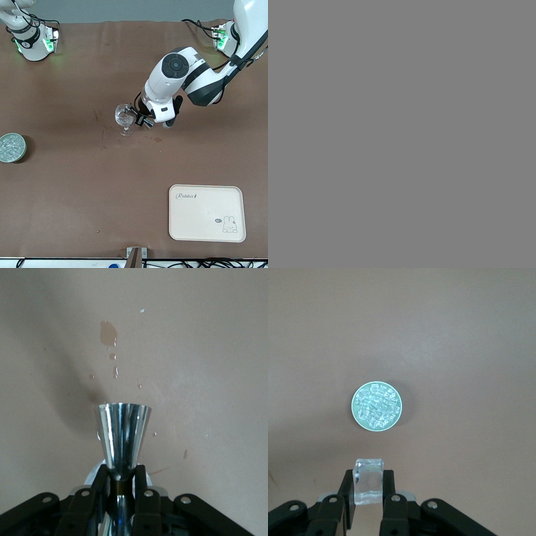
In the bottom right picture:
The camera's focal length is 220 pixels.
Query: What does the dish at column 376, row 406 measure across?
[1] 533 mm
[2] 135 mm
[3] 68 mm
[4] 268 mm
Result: 2
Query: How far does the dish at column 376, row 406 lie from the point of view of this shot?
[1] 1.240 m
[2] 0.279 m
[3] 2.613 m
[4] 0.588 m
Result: 4
